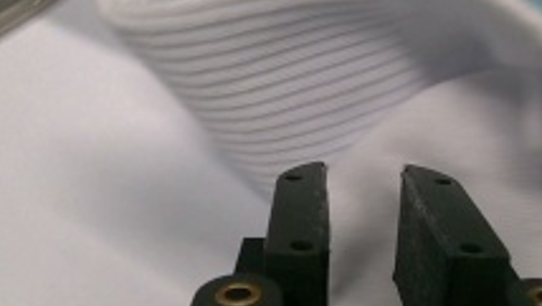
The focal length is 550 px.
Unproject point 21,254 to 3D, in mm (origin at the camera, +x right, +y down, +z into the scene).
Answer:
(-73, 30, 166)

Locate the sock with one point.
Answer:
(492, 142)

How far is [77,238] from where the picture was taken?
0.544 feet

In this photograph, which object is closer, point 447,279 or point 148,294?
point 447,279

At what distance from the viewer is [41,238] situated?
16.8 cm

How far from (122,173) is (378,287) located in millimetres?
100

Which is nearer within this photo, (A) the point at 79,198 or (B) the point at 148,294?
(B) the point at 148,294

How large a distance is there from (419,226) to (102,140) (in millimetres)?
136

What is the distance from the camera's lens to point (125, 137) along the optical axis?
193mm

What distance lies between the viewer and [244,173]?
0.168 m

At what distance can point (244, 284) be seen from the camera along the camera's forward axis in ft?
0.238

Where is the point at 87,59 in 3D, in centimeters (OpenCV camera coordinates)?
(-7.2, -3.7, 22.9)

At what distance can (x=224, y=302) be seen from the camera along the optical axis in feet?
0.227

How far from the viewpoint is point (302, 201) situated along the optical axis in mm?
91

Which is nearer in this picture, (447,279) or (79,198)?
(447,279)

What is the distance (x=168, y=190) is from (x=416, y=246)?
4.04 inches

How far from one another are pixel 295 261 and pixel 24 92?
7.08 inches

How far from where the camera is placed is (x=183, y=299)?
0.476 feet
